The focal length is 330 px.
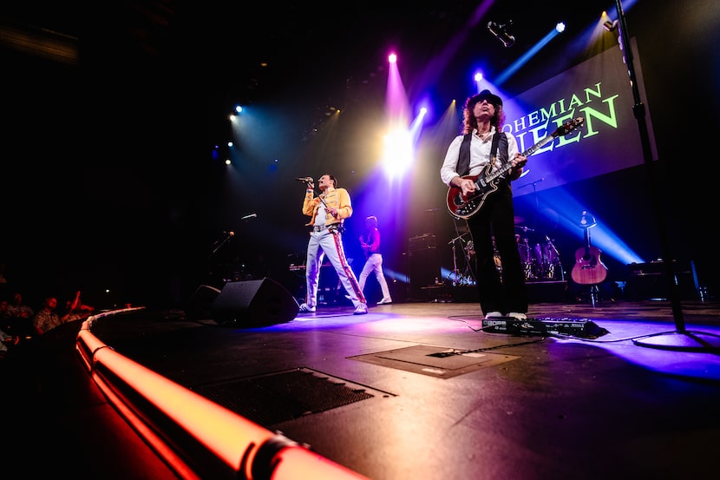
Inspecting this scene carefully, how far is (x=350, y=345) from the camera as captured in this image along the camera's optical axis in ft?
7.48

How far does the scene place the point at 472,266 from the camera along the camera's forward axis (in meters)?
8.30

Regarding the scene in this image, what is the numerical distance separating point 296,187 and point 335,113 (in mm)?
3175

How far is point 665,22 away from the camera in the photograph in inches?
229

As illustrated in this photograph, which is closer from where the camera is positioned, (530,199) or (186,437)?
(186,437)

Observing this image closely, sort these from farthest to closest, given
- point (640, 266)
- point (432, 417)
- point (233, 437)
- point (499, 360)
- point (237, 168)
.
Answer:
point (237, 168), point (640, 266), point (499, 360), point (432, 417), point (233, 437)

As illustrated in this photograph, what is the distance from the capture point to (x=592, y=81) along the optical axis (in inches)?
255

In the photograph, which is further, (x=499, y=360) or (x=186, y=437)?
(x=499, y=360)

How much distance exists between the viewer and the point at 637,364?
55.3 inches

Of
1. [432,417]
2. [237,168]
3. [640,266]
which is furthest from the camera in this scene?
[237,168]

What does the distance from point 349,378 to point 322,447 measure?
66 cm

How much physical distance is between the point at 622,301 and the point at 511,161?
4.88 meters

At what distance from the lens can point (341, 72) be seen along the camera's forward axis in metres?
7.64

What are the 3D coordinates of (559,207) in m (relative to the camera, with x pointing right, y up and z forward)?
(4.67, 0.75, 7.68)

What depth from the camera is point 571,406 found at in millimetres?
978

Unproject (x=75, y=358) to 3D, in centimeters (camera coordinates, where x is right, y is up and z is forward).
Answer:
(-193, -80, 222)

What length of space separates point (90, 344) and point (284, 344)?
47.8 inches

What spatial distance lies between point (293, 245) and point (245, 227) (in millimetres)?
2004

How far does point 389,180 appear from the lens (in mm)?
10414

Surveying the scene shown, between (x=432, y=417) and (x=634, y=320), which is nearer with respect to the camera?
(x=432, y=417)

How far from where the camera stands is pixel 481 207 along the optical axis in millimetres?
3152

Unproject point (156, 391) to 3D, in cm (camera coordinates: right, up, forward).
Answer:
(-64, -47, 102)

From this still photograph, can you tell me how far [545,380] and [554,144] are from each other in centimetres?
714
